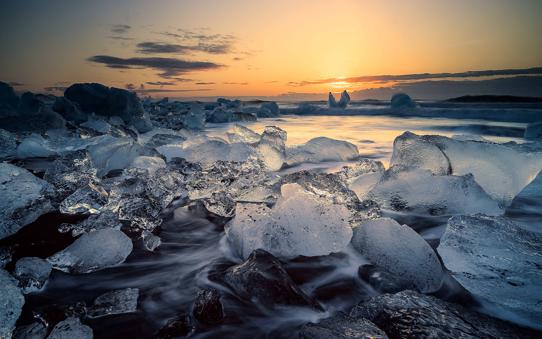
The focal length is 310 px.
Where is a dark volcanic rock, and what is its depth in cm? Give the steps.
Position in the image: (264, 282)
Opposite edges: (211, 274), (323, 308)
Apparent span = sqrt((323 - 211)^2 + (308 - 274)^2) = 117 px
Physical span: about 38.9 cm
Depth = focal length * physical span / apparent span = 310 * 38.9 / 117 = 103.1 cm
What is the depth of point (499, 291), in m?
1.04
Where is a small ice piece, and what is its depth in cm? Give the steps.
Position in the image: (424, 191)
Opposite edges: (348, 182), (503, 209)
Apparent span = sqrt((503 - 348)^2 + (209 - 182)^2) = 157 px
Physical span: about 83.0 cm
Depth = focal length * physical span / apparent span = 310 * 83.0 / 157 = 163.9 cm
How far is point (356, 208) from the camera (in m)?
1.51
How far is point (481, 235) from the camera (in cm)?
113.6
